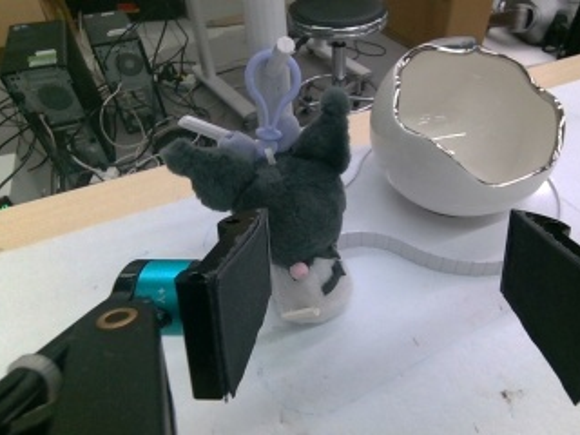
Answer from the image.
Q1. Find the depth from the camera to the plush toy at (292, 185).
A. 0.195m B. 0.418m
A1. A

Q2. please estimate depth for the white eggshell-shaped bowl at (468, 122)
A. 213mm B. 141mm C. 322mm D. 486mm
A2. C

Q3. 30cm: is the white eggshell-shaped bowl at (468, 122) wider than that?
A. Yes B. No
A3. B

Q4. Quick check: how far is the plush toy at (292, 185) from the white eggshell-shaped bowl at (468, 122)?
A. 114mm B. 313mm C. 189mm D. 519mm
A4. C

